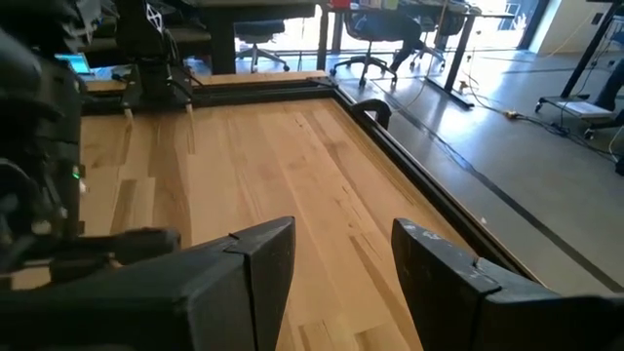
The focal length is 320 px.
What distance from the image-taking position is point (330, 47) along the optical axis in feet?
11.432

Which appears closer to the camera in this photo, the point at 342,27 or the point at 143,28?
the point at 143,28

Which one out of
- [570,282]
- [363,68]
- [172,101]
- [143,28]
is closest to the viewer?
[143,28]

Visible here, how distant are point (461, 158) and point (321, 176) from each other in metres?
2.028

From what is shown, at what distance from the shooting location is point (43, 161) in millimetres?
185

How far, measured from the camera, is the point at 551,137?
8.488 feet

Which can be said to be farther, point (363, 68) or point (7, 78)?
point (363, 68)

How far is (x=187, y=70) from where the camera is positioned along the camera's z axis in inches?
25.85

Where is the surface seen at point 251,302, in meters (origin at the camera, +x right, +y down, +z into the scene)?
(-0.013, 0.025, 0.061)

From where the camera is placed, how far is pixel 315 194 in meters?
0.446

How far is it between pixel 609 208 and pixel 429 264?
251.4cm

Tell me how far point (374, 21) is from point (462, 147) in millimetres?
1345

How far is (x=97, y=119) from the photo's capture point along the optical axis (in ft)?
1.857

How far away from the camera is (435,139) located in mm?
2425

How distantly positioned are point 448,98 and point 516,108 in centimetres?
61.0

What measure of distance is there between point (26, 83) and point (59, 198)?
68 millimetres

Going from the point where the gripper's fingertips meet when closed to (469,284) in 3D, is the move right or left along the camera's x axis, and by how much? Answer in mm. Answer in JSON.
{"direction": "right", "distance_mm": 20}

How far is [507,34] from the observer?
168.28 inches

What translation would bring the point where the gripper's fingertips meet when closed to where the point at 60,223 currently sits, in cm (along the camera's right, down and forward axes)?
(-16.9, 1.1, 8.3)

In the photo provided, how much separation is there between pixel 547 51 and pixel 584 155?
279.7cm

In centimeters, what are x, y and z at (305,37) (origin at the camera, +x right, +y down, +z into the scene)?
(-13.3, -148.1, 338.5)

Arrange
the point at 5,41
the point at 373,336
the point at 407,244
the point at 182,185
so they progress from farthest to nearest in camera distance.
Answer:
the point at 182,185, the point at 373,336, the point at 5,41, the point at 407,244

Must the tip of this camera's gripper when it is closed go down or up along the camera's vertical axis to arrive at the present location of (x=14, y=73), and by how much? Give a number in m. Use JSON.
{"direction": "up", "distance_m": 0.070}

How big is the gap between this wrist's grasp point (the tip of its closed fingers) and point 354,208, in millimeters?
323

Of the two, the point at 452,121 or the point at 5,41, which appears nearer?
the point at 5,41

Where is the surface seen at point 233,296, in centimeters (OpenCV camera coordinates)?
(-1.5, 2.1, 5.5)

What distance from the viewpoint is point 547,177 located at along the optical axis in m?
2.104
